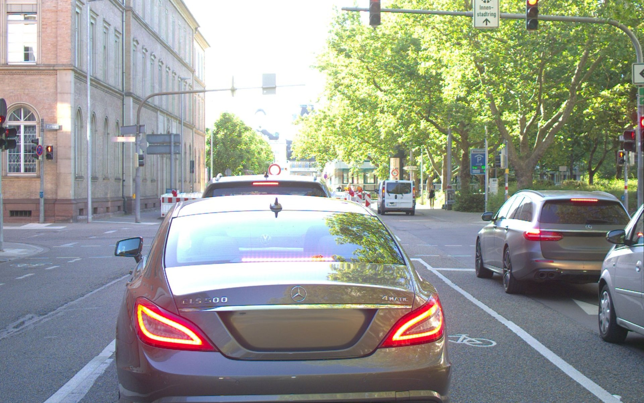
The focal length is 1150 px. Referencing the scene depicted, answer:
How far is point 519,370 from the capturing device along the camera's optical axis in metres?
9.50

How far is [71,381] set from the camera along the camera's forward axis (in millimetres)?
9188

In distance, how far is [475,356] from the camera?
1030 cm

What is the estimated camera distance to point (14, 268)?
21.6 metres

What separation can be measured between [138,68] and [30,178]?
45.1ft

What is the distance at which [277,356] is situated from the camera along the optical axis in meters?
5.68

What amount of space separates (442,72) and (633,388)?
57.0 m

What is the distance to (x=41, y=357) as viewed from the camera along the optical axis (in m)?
10.4

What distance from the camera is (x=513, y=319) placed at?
13012mm

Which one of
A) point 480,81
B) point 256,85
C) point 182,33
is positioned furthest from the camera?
point 182,33

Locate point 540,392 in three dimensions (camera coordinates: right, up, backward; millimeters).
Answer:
(1648, -1444, -8582)

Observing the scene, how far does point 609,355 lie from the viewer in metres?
10.5

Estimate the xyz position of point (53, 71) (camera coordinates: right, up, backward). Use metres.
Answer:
(-10.25, 4.81, -44.26)

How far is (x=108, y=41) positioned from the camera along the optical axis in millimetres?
50005

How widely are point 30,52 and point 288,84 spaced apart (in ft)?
34.3

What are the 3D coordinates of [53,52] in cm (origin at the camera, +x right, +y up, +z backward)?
(-1027, 552, -4427)

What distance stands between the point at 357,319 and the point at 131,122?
51143mm

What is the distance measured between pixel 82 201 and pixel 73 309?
30.6 metres

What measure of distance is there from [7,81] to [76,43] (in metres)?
3.04

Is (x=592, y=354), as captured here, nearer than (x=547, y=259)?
Yes

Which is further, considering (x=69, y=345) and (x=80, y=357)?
(x=69, y=345)

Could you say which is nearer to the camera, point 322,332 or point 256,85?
point 322,332

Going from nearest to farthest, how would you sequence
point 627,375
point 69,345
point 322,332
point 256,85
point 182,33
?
point 322,332 < point 627,375 < point 69,345 < point 256,85 < point 182,33
